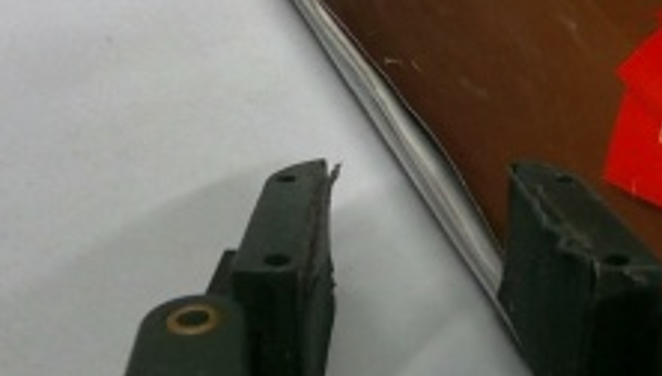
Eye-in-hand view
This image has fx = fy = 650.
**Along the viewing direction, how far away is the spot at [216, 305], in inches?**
about 2.7 in

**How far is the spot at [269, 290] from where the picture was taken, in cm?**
about 6.8 cm

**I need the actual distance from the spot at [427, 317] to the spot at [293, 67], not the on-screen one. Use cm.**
about 5.8 cm

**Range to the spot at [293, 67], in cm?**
about 13.5 cm

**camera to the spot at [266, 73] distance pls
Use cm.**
about 13.2 cm

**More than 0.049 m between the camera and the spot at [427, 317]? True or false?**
true

